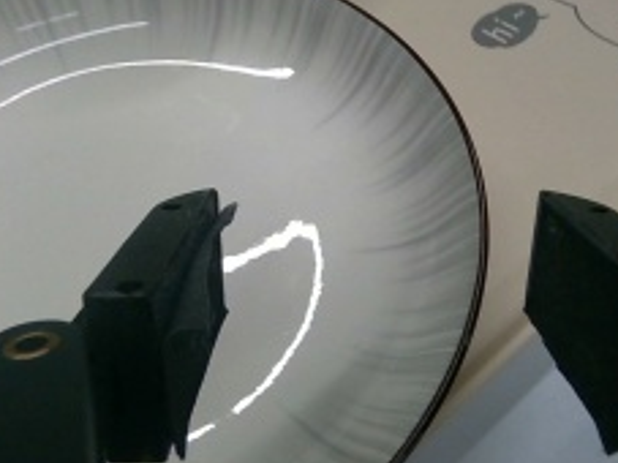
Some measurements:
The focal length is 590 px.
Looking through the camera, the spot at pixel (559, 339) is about 9.3 centimetres away.
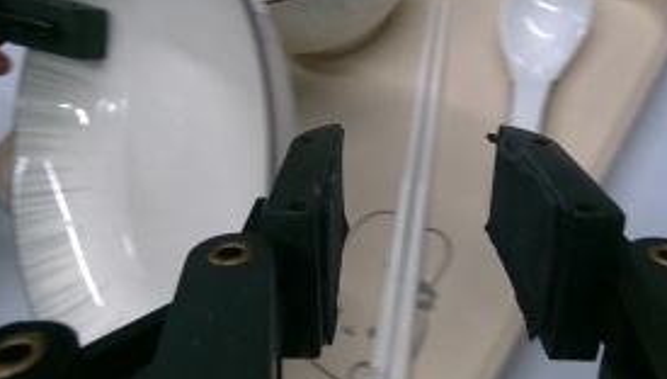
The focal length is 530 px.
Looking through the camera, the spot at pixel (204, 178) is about 20.7 centimetres away.
